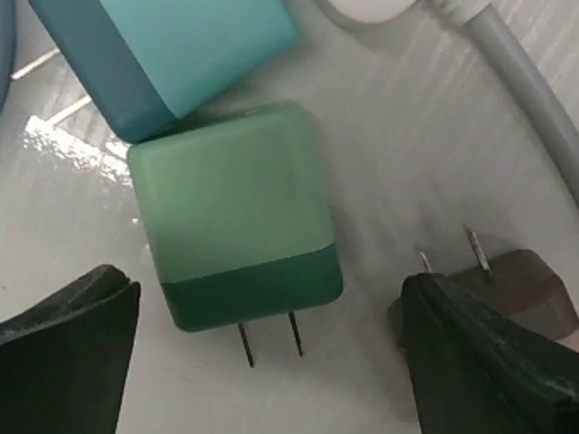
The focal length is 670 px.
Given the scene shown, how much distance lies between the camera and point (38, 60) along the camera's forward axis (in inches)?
6.40

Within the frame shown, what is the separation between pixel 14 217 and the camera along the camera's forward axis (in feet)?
0.572

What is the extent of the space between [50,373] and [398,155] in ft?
0.336

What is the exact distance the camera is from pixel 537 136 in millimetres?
166

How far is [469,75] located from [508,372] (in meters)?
0.094

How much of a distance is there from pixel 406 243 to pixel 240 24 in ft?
0.239

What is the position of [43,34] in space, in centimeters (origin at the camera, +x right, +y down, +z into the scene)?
(-6.0, -4.5, 16.1)

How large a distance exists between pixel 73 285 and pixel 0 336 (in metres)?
0.028

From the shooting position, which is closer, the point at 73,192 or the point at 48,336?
the point at 48,336

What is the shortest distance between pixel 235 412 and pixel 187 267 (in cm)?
6.0

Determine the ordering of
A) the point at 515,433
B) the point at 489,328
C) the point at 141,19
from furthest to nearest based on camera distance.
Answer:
the point at 141,19 → the point at 489,328 → the point at 515,433

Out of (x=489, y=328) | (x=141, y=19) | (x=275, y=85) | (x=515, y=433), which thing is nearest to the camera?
(x=515, y=433)

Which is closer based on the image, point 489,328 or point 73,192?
point 489,328

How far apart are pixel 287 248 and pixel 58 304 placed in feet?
0.173

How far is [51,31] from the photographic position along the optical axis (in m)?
0.137

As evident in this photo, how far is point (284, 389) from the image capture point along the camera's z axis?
0.187 metres

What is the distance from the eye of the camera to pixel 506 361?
91mm

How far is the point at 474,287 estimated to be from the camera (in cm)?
16.3

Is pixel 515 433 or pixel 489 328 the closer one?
pixel 515 433

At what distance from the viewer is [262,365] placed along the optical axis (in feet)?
0.607

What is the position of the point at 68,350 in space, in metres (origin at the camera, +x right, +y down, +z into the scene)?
(-0.034, 0.021, 0.103)

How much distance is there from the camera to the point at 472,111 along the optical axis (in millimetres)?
165

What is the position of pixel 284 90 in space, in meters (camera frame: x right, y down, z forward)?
(-0.001, -0.031, 0.164)
